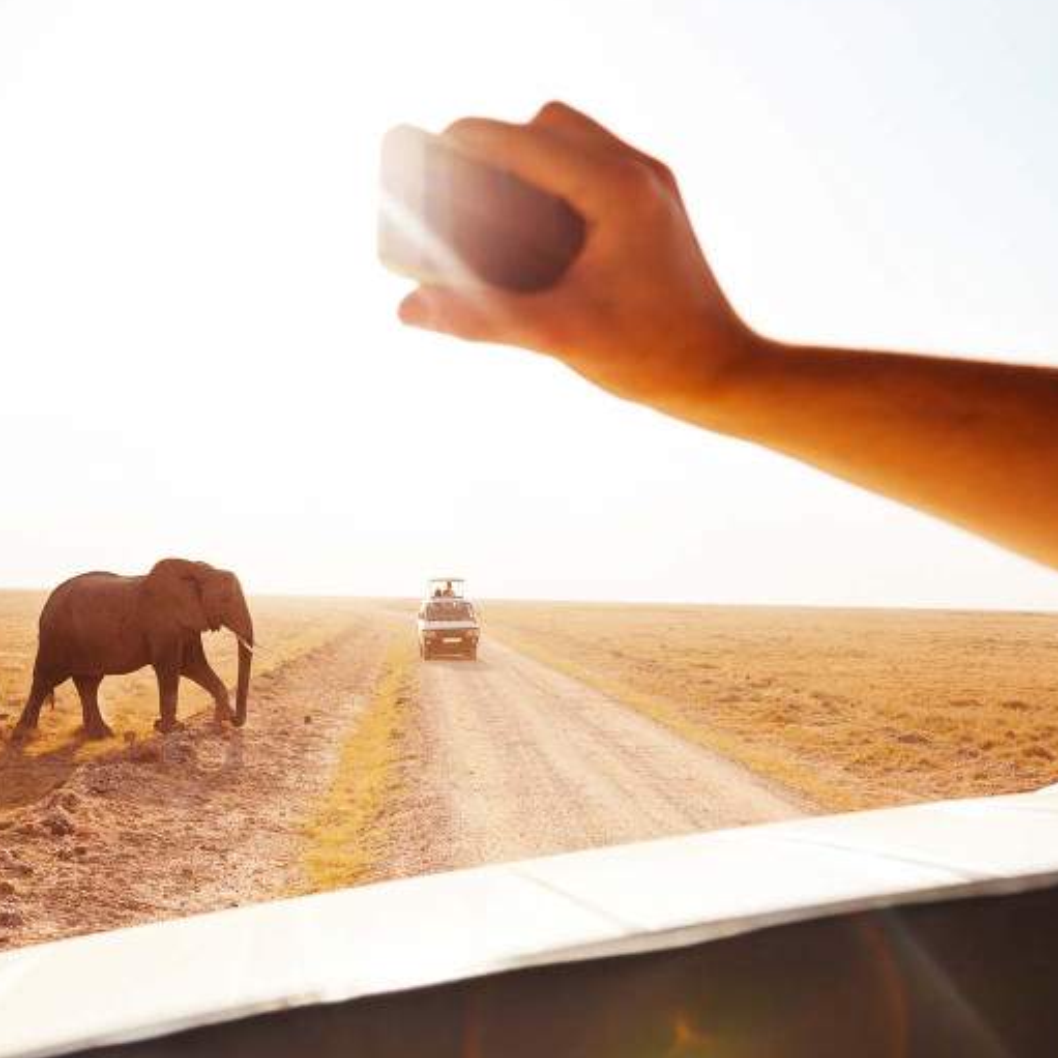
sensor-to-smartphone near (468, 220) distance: 60.2 cm.
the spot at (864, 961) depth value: 64.0 cm.
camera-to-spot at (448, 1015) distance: 61.7 cm.
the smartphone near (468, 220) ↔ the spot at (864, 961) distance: 42.8 cm.
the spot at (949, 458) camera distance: 59.2 cm.
